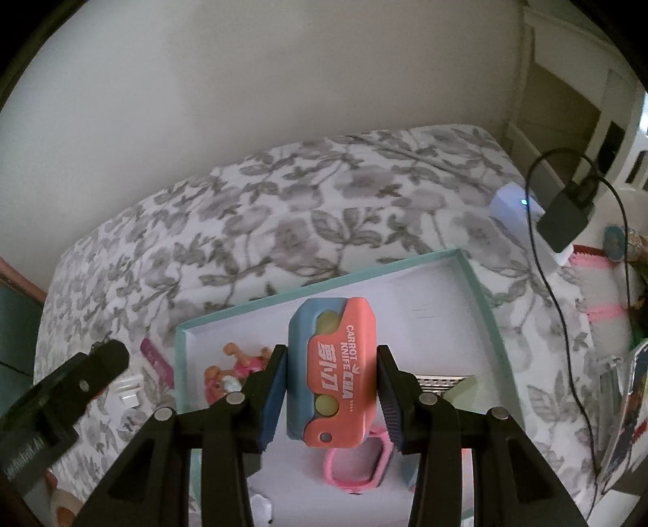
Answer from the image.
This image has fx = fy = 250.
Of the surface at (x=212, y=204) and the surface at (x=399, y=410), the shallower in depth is the surface at (x=399, y=410).
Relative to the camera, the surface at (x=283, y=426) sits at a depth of 19.2 centimeters.
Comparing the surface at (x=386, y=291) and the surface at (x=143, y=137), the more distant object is the surface at (x=143, y=137).
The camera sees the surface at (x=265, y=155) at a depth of 36.1 centimeters.
